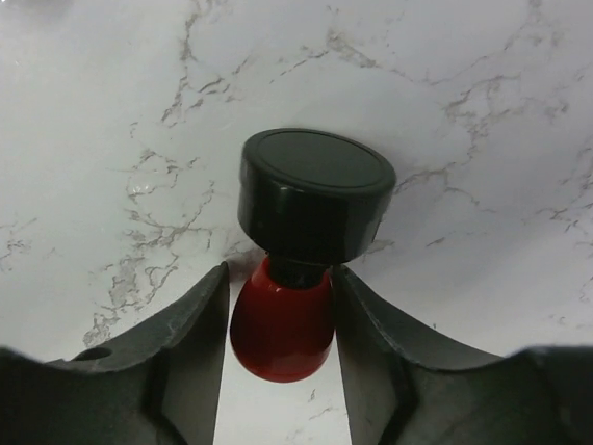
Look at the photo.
Point (347, 268) and the red-and-black knob near (303, 207) sit about 0.05m from each other.
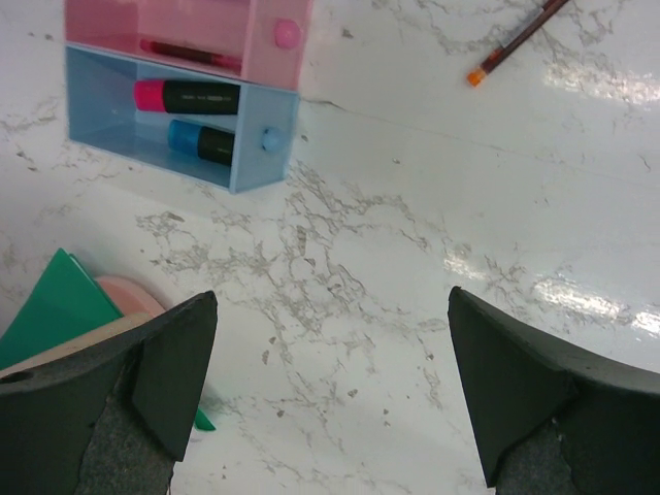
The pink-red marker near (187, 97) and the blue marker near (201, 141) sit about 0.04m from each other.
